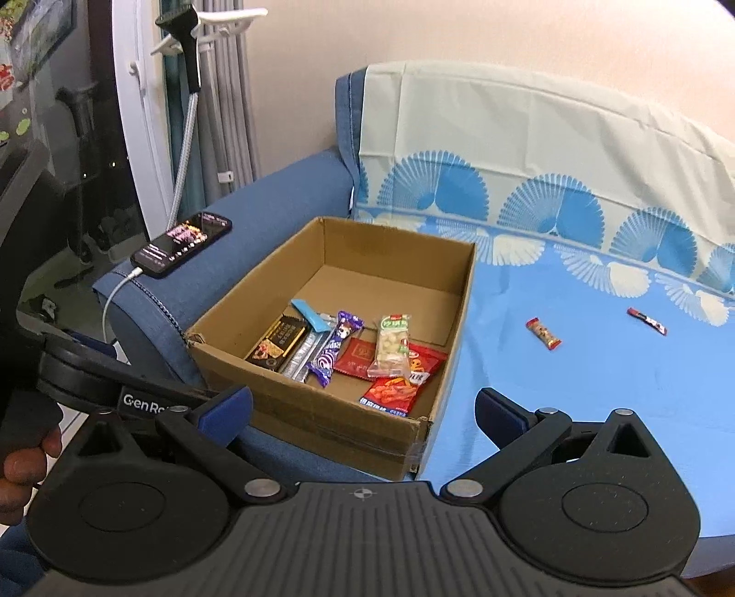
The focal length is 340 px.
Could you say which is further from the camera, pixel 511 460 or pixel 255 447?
pixel 255 447

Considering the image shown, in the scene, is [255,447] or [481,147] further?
[481,147]

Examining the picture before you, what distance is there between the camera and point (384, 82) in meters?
0.711

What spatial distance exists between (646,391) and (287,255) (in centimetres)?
63.0

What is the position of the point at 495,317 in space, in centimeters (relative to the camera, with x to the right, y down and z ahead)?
(22.7, 1.7, 57.0)

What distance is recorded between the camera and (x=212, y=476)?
60 mm

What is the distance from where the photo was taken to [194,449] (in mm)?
67

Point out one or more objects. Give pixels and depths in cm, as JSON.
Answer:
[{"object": "red-brown bar", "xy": [543, 333], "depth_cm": 52.0}, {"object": "cardboard box", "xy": [322, 423], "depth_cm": 32.7}, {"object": "patterned sheet", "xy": [597, 377], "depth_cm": 44.6}, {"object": "dark red bar", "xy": [647, 319], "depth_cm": 52.8}, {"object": "lit phone", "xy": [184, 244], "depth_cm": 43.8}]

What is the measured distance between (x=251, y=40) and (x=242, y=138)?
0.376 meters

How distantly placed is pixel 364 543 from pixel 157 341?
15.76 inches

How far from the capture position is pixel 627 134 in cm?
54.8

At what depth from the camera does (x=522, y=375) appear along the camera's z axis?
465mm

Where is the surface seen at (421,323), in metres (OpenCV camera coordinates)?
(0.087, 0.025, 0.520)

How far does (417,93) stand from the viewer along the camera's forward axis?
2.288ft

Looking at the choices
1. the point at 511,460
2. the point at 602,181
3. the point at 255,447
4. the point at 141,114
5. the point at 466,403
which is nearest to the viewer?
the point at 511,460

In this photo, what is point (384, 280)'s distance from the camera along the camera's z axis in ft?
2.001

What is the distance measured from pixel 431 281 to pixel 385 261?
88 millimetres

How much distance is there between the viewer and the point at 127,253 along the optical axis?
1178mm
